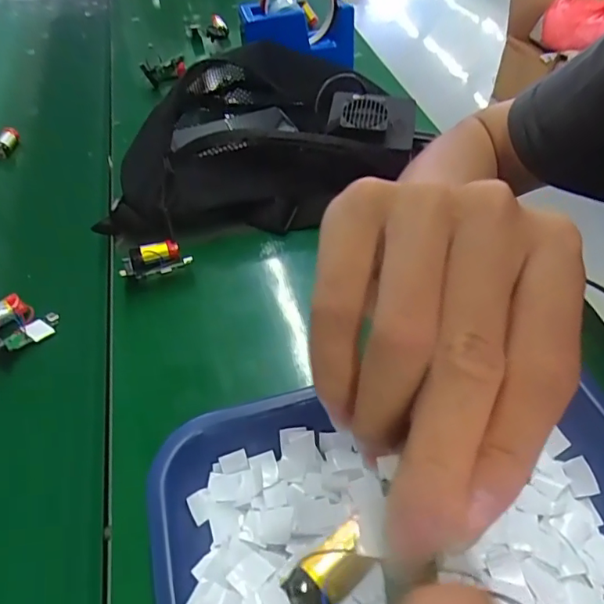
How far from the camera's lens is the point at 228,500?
0.271 m

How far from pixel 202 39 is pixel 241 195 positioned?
0.383m

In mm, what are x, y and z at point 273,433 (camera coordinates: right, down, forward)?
(-16, 76, 287)

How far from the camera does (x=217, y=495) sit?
273mm

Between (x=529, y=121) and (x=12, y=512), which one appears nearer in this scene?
(x=529, y=121)

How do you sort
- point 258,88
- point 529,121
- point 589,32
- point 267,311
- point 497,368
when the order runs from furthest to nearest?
point 589,32 → point 258,88 → point 267,311 → point 529,121 → point 497,368

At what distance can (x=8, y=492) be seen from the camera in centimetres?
38.5

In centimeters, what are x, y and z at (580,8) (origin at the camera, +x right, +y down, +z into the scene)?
(104.7, -109.9, 188.1)

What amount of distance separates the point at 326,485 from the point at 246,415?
0.059 meters

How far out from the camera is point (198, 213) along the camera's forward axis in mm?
421

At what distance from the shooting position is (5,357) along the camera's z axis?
35.1cm

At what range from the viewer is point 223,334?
1.196 feet

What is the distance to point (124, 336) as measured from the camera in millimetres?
368

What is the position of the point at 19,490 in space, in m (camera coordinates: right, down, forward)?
(-0.219, 0.146, 0.388)

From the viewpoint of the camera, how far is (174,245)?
404mm

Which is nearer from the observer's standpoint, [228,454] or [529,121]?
[228,454]

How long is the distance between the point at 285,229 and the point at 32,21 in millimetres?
585

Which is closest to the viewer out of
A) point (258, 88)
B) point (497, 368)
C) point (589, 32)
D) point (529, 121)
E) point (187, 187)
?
point (497, 368)

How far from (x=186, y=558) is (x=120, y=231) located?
278 millimetres

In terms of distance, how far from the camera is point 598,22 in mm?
1837

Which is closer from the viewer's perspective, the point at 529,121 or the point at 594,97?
the point at 594,97

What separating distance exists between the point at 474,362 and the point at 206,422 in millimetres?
192

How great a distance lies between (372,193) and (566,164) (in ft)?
0.724
